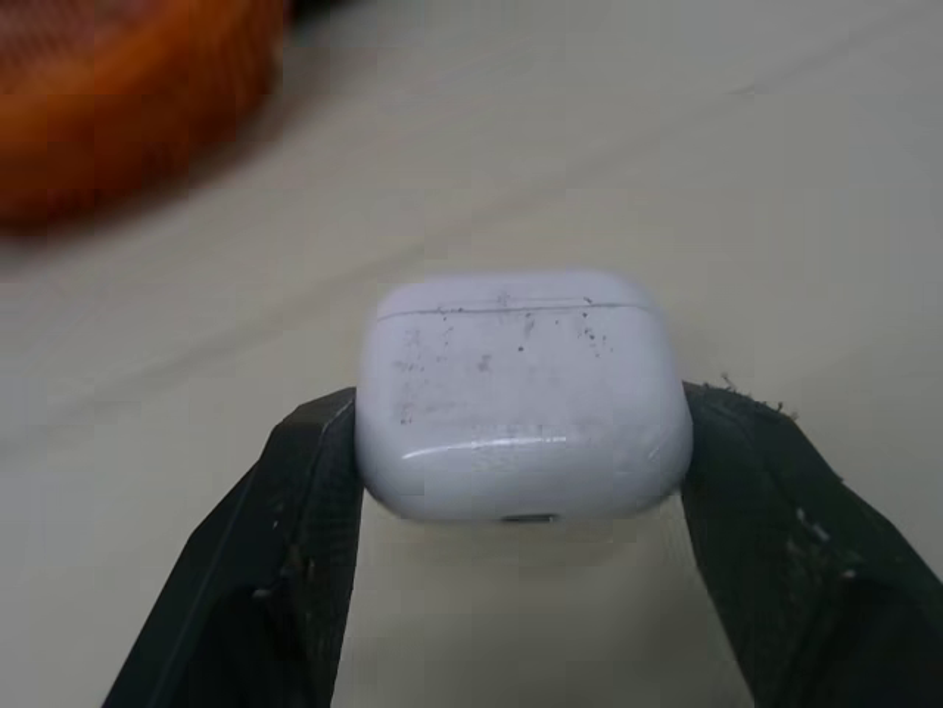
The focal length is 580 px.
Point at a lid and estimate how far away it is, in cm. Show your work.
Location: (517, 292)
Endpoints: (388, 298), (642, 288)
Apparent span = sqrt((642 - 388)^2 + (298 - 288)^2) = 254 px
True span: about 4.4 cm
Distance = focal length * true span / apparent span = 580 * 4.4 / 254 = 10.0 cm
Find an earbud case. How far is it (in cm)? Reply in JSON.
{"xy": [523, 385], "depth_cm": 8.5}
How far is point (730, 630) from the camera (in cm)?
7.4
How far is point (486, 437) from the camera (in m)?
0.080
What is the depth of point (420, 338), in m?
0.092
